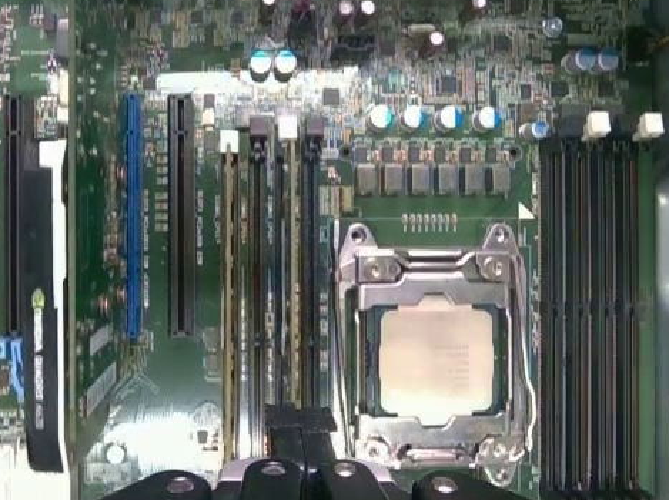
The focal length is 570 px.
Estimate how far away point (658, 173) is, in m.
0.221
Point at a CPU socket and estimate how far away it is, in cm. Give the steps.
Pixel: (432, 319)
Edges: (341, 355), (527, 353)
Size in pixels = sqrt((527 - 341)^2 + (355 - 353)^2) = 186 px
Real size ≈ 7.3 cm
Depth = focal length * real size / size in pixels = 570 * 7.3 / 186 = 22.4 cm
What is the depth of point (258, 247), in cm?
21.6
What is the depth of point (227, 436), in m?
0.213
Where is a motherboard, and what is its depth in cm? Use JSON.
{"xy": [180, 212], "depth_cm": 21.4}
